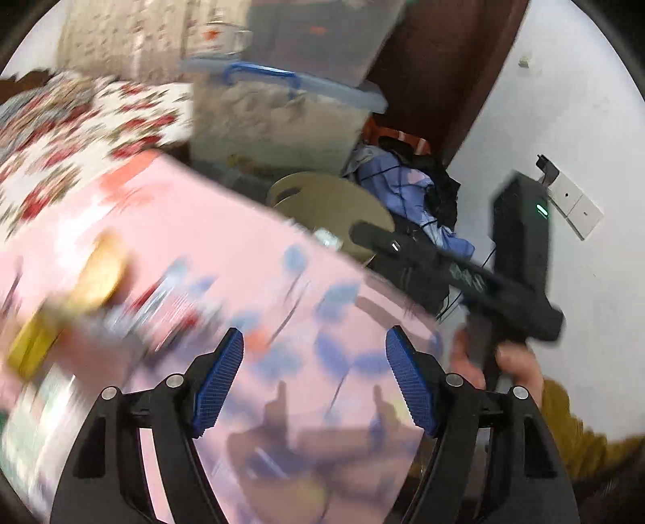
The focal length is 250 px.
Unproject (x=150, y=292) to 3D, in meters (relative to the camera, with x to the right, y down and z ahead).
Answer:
(-0.161, 0.021, 0.202)

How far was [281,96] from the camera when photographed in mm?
395

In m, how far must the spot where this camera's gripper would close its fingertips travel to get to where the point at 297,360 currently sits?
0.089

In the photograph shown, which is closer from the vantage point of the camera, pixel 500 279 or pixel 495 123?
pixel 500 279

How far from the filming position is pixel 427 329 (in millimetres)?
270

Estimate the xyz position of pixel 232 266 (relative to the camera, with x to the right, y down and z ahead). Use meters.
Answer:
(-0.088, -0.005, 0.251)

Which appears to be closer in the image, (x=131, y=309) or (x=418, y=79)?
(x=131, y=309)

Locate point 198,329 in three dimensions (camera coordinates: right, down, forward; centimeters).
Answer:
(-10.3, 5.2, 19.6)

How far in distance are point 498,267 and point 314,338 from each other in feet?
0.560

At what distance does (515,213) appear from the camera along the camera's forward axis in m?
0.126

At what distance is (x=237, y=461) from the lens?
13.6 centimetres

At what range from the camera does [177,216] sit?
0.277 meters

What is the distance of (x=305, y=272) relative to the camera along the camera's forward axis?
10.74 inches

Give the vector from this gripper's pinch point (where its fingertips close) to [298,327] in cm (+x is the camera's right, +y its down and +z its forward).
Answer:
(-1.6, 1.8, 9.8)

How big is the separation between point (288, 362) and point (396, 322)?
13.0 centimetres

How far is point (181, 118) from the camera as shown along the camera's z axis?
0.648 m

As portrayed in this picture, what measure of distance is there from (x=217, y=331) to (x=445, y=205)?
89.7 centimetres

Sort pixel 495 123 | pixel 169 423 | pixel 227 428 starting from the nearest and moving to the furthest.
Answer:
pixel 169 423 < pixel 227 428 < pixel 495 123

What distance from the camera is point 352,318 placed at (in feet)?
0.828

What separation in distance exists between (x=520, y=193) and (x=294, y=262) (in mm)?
232

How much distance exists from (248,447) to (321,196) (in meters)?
0.436

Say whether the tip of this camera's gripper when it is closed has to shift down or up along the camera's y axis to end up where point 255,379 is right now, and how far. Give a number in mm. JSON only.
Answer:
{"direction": "down", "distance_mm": 53}

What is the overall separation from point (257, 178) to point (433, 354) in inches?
20.51

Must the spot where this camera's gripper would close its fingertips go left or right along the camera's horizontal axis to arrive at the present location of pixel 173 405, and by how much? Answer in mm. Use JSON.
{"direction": "left", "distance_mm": 44}

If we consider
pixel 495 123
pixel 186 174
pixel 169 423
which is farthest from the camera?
pixel 495 123

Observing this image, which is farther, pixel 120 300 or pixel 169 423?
pixel 120 300

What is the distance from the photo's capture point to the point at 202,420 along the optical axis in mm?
64
